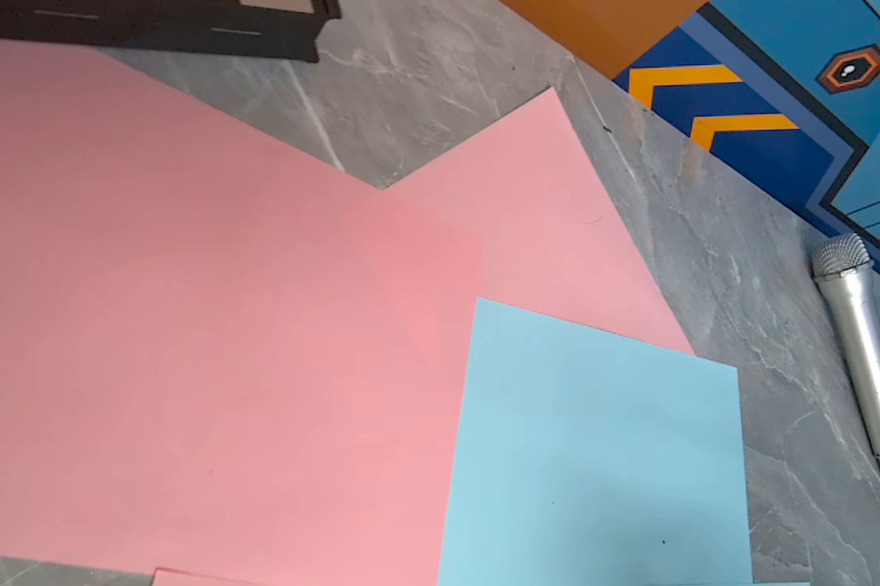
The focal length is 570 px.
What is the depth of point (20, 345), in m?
0.234
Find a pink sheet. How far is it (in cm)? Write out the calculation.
Location: (51, 334)
Edges: (33, 558), (96, 53)
Span in pixels = √((96 − 33)² + (558 − 53)²) = 509 px
Actual span ≈ 21.1 cm
Distance = focal length × actual span / span in pixels = 570 × 21.1 / 509 = 23.6 cm
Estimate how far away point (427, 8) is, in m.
0.377
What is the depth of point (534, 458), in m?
0.362
